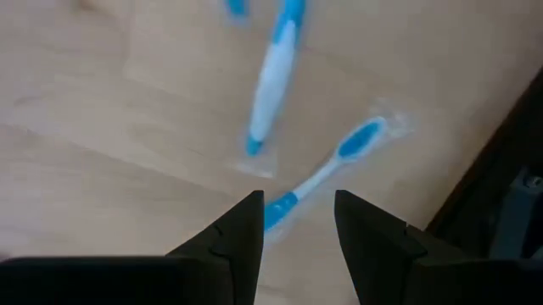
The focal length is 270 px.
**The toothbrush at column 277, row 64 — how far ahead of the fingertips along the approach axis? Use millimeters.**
55

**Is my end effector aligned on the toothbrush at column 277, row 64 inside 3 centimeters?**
no

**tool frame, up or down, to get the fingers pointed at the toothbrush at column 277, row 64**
up

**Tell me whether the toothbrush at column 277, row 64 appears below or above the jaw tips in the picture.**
above

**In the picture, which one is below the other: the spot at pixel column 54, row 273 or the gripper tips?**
the spot at pixel column 54, row 273

